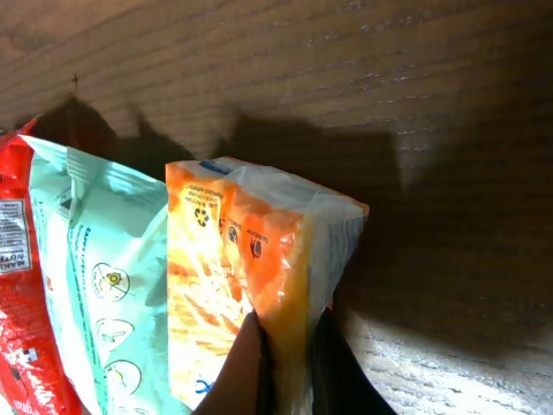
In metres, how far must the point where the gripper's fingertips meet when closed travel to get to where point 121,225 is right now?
0.06

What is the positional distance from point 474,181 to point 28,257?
0.17 meters

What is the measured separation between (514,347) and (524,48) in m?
0.06

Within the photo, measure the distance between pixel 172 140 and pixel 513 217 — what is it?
0.10 m

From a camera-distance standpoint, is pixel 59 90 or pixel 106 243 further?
pixel 59 90

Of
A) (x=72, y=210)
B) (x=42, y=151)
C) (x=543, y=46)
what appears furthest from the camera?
(x=42, y=151)

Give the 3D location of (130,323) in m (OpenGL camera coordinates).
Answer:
(-0.045, -0.036, -0.116)

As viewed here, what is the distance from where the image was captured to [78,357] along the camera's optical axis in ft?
0.44

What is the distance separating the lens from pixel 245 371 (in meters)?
0.06

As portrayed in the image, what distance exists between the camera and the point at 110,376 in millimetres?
123

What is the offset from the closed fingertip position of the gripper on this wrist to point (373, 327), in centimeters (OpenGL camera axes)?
(2.5, 0.2, -0.5)

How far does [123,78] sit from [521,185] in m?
0.13

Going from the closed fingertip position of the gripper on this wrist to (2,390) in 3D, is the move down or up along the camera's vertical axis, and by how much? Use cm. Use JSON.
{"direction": "down", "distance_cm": 5.0}

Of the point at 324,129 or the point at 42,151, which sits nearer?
the point at 324,129

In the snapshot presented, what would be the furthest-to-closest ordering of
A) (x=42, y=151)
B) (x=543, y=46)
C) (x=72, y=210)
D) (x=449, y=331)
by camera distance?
1. (x=42, y=151)
2. (x=72, y=210)
3. (x=449, y=331)
4. (x=543, y=46)

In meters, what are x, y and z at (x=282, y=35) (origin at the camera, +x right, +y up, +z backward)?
(0.002, 0.045, -0.097)

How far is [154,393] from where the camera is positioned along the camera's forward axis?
12.6 centimetres

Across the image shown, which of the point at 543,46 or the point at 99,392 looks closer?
the point at 543,46

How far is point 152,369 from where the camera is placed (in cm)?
12.5

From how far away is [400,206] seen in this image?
0.09 metres

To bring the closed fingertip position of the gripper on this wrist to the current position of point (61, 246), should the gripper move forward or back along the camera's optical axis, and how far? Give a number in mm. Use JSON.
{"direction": "forward", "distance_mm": 23}

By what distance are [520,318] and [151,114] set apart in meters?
0.12

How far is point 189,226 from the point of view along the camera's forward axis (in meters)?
0.10

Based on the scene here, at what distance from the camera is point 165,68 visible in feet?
0.40

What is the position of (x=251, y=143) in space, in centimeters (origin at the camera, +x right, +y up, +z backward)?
(-0.7, 1.9, -10.9)

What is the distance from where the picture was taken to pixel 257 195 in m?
0.08
